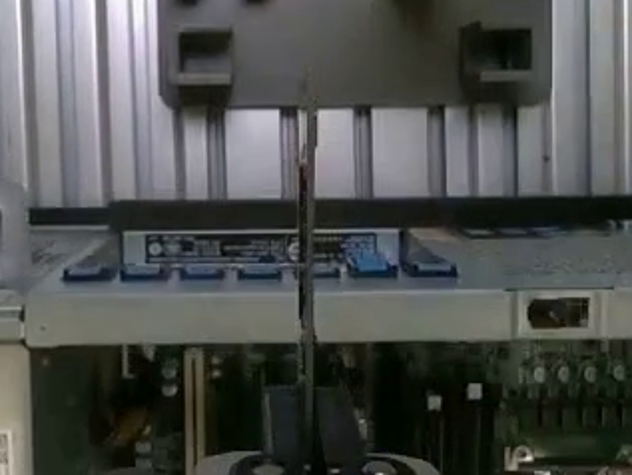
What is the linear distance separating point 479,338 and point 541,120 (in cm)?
20.5

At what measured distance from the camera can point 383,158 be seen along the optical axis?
0.42m

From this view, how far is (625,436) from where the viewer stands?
0.43 m

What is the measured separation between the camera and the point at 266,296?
253 mm

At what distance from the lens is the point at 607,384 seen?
0.43m

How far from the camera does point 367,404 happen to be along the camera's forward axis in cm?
41.9

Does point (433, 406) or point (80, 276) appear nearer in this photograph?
point (80, 276)

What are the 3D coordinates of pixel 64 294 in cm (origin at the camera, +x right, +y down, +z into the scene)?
(-8.1, 1.8, 24.9)

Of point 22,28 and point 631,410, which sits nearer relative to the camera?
point 22,28

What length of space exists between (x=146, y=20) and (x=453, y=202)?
18.7cm

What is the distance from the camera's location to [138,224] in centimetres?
40.1

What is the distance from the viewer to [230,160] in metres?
0.42

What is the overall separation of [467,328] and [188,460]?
19.8 centimetres

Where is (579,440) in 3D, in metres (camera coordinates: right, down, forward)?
(0.136, 0.104, 0.431)

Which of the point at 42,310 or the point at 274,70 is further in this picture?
the point at 274,70

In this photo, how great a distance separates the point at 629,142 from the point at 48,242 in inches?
12.14

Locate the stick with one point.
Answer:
[306, 260]

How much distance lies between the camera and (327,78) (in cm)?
41.2
